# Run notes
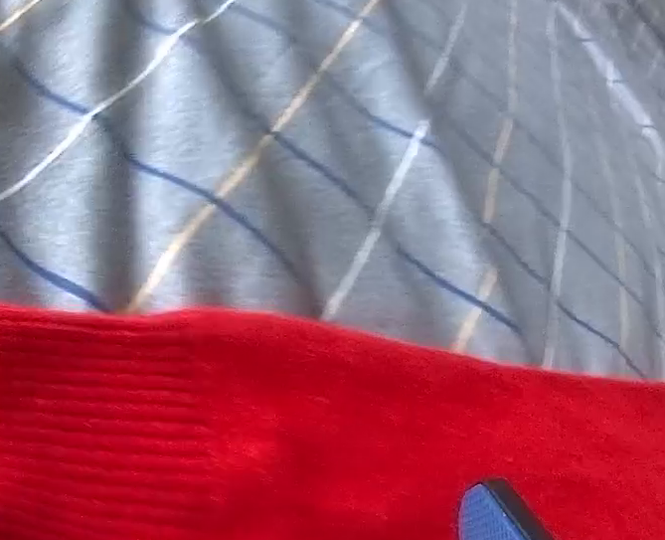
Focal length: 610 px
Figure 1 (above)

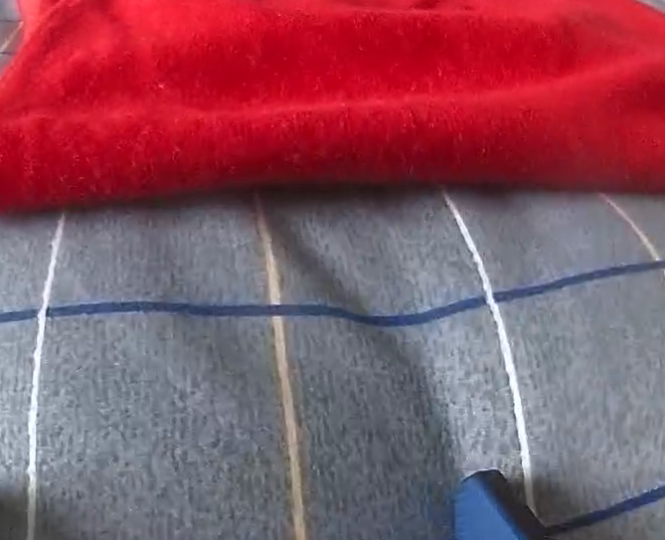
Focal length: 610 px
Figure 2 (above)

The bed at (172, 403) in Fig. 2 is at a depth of one hundred one millimetres.
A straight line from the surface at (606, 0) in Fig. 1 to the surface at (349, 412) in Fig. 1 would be one thousand sixty-nine millimetres long.
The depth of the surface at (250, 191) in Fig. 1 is one hundred eighty-one millimetres.
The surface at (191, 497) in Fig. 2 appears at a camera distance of eighty-eight millimetres.
